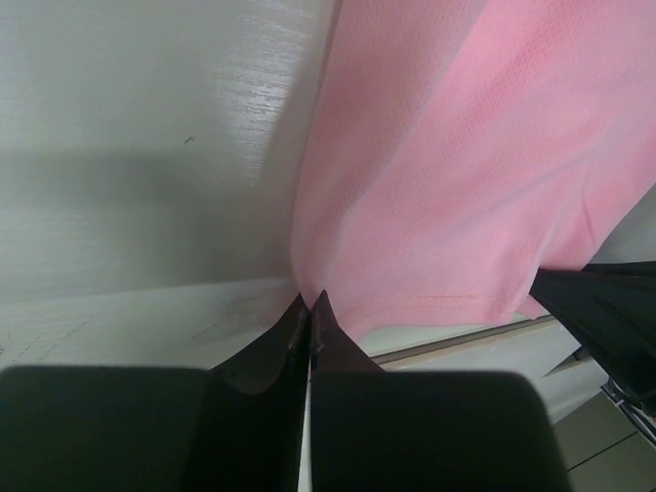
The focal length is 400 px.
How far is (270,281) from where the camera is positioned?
14.8 cm

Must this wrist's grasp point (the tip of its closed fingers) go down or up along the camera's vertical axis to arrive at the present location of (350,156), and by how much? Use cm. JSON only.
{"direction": "up", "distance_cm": 4.4}

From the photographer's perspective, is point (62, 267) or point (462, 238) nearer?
point (62, 267)

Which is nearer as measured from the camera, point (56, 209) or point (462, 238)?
point (56, 209)

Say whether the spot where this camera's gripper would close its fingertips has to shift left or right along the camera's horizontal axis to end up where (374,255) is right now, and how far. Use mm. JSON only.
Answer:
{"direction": "right", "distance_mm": 23}

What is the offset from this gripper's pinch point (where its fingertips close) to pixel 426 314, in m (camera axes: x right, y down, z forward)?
(0.052, 0.013, 0.037)

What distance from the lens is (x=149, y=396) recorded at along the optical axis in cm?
3.3

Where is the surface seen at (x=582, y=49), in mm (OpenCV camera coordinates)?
(79, -62, 123)

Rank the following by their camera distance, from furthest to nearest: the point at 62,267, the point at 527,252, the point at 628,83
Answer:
the point at 527,252
the point at 628,83
the point at 62,267

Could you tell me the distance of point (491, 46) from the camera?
4.39 inches

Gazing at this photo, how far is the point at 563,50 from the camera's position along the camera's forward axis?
0.397 ft

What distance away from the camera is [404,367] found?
9.70 inches

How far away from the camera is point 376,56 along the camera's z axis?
101 millimetres

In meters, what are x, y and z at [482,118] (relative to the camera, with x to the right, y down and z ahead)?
(0.049, -0.042, 0.128)

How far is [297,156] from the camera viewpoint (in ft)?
0.376

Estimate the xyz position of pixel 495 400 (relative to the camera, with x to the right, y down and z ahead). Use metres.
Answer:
(0.014, 0.012, 0.032)

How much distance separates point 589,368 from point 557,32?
0.542 m

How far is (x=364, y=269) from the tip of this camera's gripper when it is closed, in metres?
0.022

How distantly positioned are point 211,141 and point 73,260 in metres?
0.051

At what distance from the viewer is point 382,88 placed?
0.106 metres

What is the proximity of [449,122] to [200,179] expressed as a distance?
0.250 ft

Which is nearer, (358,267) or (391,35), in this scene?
(391,35)

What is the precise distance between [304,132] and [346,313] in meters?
0.084

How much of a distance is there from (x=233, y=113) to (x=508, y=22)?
0.257ft

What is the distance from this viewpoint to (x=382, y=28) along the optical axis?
9.6cm

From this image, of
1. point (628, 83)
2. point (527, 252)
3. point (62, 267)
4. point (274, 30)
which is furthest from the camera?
point (527, 252)

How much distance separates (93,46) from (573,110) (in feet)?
0.486
